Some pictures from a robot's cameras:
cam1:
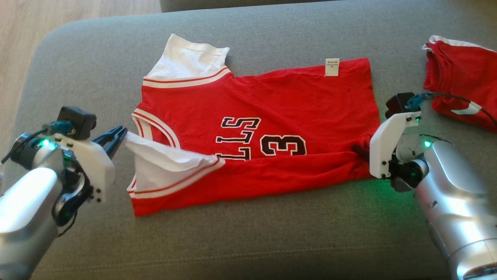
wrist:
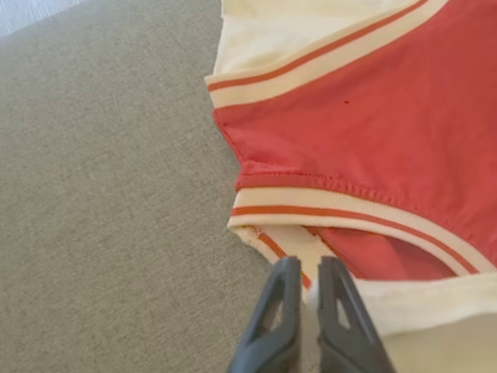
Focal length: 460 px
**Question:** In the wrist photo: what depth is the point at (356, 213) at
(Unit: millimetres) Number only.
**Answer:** 181

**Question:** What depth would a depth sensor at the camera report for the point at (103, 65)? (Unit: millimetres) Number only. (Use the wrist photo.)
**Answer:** 288

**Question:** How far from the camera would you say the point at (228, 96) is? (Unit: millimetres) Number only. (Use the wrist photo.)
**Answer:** 219

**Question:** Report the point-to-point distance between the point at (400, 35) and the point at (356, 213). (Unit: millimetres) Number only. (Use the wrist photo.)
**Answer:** 101

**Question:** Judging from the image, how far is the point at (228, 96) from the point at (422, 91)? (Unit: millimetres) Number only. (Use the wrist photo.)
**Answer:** 90

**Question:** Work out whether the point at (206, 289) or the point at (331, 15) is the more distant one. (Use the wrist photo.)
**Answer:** point at (331, 15)

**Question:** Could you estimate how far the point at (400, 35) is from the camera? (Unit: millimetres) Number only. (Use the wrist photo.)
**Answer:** 222

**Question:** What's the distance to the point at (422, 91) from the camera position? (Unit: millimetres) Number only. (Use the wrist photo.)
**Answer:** 204

